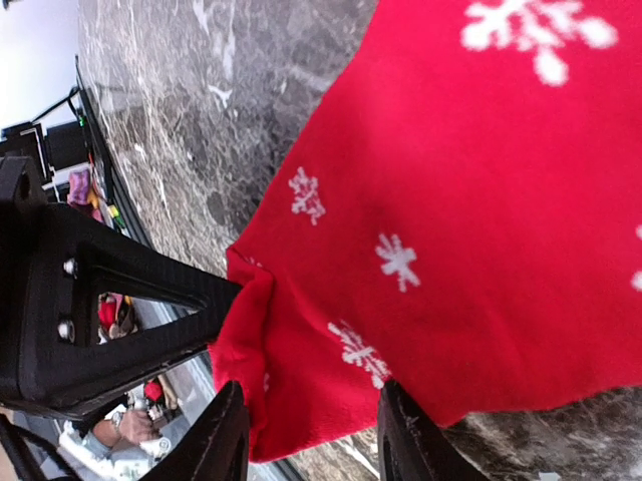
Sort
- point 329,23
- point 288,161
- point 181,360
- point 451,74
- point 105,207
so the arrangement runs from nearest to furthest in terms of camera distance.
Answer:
1. point 451,74
2. point 329,23
3. point 288,161
4. point 181,360
5. point 105,207

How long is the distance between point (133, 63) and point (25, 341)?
189 mm

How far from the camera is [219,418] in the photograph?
0.231 feet

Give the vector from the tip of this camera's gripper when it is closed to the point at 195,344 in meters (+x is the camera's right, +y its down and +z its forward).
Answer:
(-0.038, -0.018, 0.011)

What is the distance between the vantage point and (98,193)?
47.9 cm

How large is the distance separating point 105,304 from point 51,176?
1.073 feet

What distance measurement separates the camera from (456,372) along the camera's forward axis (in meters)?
0.06

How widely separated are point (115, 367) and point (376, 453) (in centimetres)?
9.8

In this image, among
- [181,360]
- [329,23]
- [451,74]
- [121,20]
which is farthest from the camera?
[121,20]

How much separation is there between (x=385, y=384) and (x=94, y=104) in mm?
445

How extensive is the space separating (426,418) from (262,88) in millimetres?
97

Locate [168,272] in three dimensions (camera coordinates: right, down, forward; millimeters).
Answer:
(-50, 11, 112)

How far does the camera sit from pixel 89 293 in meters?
0.11

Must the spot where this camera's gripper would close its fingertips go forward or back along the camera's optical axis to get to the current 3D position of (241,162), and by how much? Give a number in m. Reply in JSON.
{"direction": "forward", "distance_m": 0.023}

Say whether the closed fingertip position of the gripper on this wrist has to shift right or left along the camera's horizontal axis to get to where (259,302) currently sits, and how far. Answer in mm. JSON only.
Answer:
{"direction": "left", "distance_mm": 18}

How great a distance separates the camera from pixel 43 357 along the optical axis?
2.71 inches

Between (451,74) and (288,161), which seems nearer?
(451,74)

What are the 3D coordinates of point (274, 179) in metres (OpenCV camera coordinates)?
(-0.010, -0.017, 0.095)

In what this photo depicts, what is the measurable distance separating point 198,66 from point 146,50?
0.07m

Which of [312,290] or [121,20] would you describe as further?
[121,20]

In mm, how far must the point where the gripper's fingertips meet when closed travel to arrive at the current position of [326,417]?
6

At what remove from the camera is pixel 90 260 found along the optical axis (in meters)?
0.11

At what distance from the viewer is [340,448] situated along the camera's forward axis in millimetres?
135

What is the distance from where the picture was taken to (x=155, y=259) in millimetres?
112

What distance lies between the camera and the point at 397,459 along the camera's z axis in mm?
64

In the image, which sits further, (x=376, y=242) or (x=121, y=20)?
(x=121, y=20)

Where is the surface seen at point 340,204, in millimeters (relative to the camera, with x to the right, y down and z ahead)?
(7, -8, 77)
